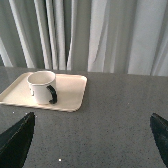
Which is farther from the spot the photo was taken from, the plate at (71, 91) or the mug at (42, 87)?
plate
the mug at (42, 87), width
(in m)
0.082
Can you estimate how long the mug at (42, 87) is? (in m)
0.122
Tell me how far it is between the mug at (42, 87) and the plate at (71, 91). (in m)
0.141
